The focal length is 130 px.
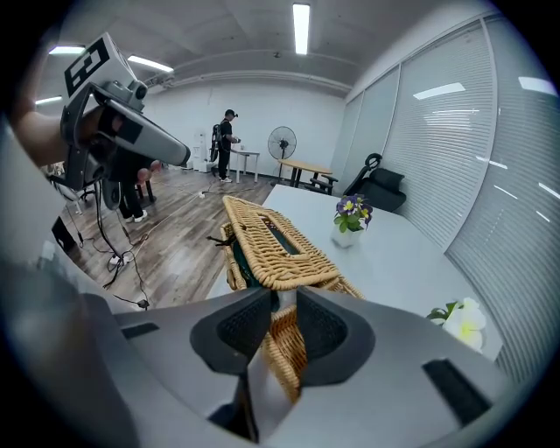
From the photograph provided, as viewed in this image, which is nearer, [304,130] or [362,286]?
[362,286]

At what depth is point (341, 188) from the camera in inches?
89.31

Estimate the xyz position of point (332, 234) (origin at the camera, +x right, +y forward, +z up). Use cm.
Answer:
(15.8, 41.5, -4.1)

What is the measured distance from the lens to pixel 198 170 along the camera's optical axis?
3524 millimetres

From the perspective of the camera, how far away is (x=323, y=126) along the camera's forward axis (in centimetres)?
284.3

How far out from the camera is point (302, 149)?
318.1 cm

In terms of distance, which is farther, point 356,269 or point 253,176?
point 253,176

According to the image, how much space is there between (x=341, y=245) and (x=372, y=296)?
0.167 metres

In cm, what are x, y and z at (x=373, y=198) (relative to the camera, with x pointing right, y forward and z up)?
(78.4, 101.9, 21.3)

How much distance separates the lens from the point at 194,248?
1.172 metres

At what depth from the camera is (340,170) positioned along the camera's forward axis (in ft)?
7.999

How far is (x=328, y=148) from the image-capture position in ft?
10.052

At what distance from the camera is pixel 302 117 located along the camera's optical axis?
2814 mm

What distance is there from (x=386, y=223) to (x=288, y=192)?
57.0 centimetres

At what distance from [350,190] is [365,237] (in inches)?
37.20

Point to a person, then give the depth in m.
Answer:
(227, 144), 2.561 m

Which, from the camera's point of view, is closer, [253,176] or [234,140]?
[234,140]

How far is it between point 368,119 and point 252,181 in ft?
9.155
